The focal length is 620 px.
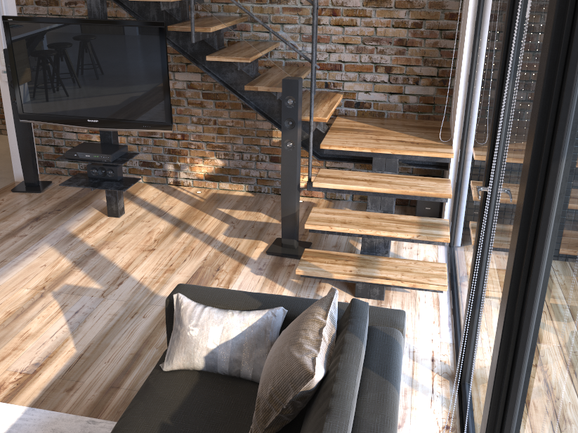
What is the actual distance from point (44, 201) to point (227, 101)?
1.74 meters

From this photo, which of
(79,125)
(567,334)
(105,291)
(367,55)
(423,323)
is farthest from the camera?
(367,55)

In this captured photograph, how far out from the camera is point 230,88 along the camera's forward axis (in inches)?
182

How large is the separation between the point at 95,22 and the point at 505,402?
3543 mm

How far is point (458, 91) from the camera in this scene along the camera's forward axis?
4170 mm

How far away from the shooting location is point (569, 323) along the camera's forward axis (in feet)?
4.22

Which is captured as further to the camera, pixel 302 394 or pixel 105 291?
pixel 105 291

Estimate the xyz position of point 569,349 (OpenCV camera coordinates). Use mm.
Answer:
(567, 268, 1265)

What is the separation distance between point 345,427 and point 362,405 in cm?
23

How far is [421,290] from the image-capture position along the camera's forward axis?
12.1 ft

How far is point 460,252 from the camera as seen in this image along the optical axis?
12.1 ft

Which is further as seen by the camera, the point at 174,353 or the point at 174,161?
the point at 174,161

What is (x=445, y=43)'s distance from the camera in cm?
466

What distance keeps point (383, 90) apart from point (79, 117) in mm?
2313

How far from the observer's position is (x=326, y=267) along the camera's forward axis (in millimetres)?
3745

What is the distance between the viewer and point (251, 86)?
164 inches

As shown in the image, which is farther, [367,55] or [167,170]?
[167,170]

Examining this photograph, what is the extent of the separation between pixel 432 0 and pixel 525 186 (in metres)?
3.35

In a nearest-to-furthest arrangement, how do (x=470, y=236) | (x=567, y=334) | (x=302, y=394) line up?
(x=567, y=334) < (x=302, y=394) < (x=470, y=236)

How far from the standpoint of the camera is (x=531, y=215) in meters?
1.59

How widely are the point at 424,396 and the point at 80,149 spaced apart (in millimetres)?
2966

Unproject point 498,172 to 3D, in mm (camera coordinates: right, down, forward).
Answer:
(847, -176, 2522)

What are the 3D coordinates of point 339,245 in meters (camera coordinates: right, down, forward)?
(0.36, 0.21, 4.46)
